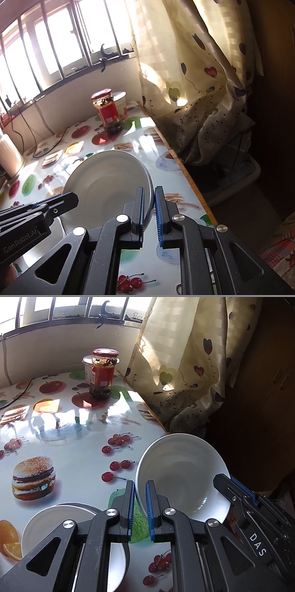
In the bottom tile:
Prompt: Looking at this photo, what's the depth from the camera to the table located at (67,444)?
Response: 23.9 cm

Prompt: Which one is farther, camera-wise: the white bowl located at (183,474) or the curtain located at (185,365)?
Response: The curtain

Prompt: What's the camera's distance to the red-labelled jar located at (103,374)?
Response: 30.2 cm

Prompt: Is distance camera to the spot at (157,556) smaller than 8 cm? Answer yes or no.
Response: No

